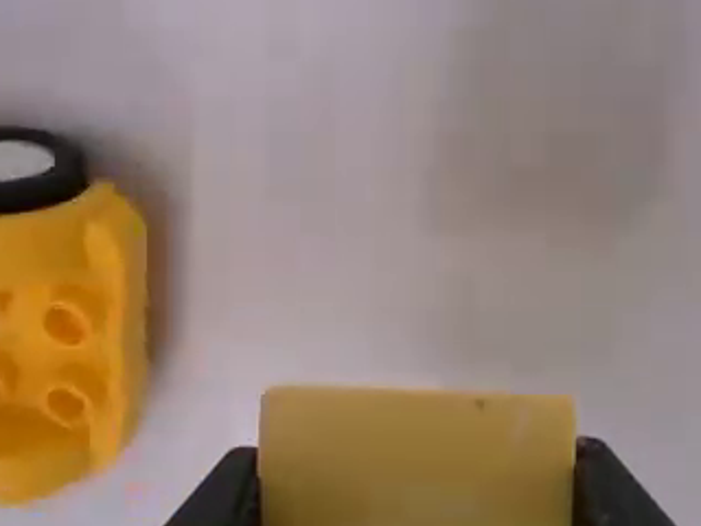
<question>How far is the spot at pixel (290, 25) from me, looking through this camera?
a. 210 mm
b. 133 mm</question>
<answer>b</answer>
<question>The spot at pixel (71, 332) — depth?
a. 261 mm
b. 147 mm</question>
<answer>b</answer>
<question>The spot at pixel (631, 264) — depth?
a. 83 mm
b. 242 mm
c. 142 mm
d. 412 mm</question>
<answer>c</answer>
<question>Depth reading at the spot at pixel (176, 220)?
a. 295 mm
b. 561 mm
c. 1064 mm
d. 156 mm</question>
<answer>d</answer>
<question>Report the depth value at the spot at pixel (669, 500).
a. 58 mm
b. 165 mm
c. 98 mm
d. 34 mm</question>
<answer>b</answer>
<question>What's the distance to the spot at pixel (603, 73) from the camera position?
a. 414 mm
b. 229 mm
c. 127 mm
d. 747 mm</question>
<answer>c</answer>
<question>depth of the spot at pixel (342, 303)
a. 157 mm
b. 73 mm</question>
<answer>a</answer>
